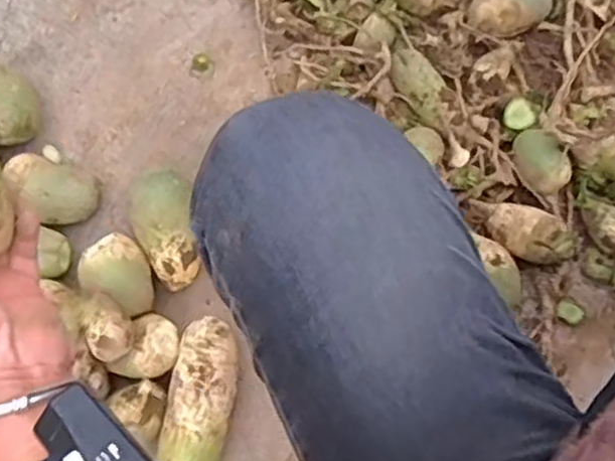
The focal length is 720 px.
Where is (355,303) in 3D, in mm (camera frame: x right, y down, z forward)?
(22, 35, 354)

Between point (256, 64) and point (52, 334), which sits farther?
point (256, 64)

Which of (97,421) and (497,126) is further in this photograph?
(497,126)

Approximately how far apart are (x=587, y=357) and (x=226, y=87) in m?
0.48

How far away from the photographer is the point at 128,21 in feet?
2.69

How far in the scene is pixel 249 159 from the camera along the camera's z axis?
35.9 centimetres

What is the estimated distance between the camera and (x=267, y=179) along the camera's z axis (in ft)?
1.15

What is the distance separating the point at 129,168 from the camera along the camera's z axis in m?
0.79

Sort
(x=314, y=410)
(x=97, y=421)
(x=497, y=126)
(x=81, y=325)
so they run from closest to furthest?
1. (x=97, y=421)
2. (x=314, y=410)
3. (x=81, y=325)
4. (x=497, y=126)

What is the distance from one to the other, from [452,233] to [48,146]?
1.738 ft

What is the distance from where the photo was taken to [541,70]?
2.689 ft

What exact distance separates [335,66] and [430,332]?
1.596ft

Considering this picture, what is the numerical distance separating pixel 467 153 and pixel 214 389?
0.36 meters

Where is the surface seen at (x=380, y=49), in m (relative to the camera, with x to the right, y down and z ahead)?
(0.076, -0.192, 0.770)

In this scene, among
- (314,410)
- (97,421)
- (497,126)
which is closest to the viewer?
(97,421)

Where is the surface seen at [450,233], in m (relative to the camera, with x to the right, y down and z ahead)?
(0.075, 0.001, 0.394)

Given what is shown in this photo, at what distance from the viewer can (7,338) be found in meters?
0.37

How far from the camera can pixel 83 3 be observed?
82.0cm

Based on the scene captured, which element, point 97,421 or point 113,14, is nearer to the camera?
point 97,421

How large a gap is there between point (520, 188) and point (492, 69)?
13.1cm

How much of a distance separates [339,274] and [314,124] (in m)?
0.07

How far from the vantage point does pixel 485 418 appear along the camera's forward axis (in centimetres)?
38.3

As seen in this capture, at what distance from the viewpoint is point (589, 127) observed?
79.2 centimetres
